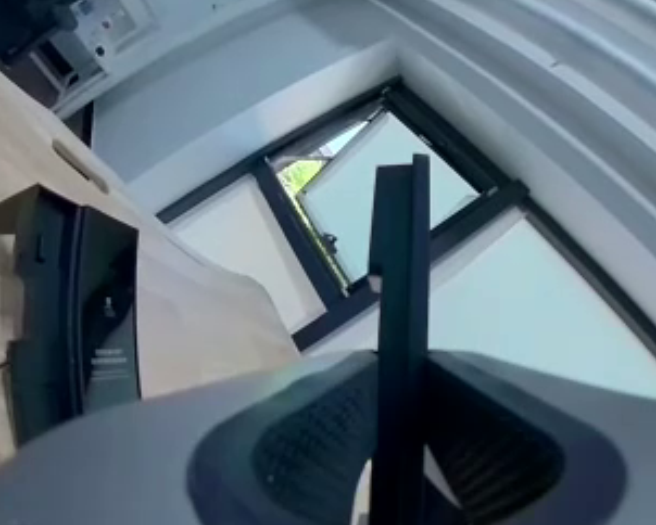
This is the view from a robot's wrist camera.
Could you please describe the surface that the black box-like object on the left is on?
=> It appears to be on a pale, wood-toned surface.
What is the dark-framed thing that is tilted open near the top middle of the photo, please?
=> A window.
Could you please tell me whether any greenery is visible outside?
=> Yes, there is.
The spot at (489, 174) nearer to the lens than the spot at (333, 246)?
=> yep
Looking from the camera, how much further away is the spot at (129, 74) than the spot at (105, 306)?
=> ~1.19 metres
